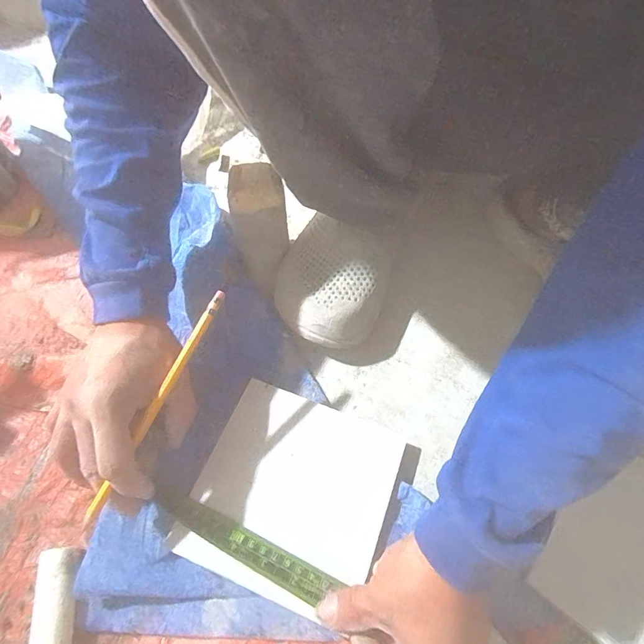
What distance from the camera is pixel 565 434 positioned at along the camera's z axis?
0.671 ft

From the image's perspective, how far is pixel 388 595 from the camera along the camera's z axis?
0.243 metres

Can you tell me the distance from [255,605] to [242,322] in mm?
232

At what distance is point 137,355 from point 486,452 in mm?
236

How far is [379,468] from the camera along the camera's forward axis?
347 mm

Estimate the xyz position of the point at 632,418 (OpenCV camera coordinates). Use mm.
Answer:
(145, 45, 195)

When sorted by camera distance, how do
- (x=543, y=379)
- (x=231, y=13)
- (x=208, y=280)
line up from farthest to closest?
(x=208, y=280), (x=543, y=379), (x=231, y=13)

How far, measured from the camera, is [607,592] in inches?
11.75

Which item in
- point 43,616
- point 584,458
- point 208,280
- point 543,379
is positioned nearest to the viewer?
point 584,458

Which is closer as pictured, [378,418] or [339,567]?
[339,567]

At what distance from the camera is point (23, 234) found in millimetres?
495

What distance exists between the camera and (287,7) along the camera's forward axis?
0.167 meters

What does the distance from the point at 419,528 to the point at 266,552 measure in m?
0.127

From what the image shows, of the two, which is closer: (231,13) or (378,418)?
(231,13)

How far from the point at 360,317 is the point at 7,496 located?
0.336 metres

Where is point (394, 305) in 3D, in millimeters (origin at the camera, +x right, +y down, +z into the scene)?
(76, -17, 437)

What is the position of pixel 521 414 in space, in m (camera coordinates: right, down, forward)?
(0.109, 0.051, 0.229)

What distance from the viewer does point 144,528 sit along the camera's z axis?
0.321 meters

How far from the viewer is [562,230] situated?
0.402 metres

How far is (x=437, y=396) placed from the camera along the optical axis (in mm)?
393

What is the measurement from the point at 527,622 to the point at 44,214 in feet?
2.064

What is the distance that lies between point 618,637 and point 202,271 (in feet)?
1.429
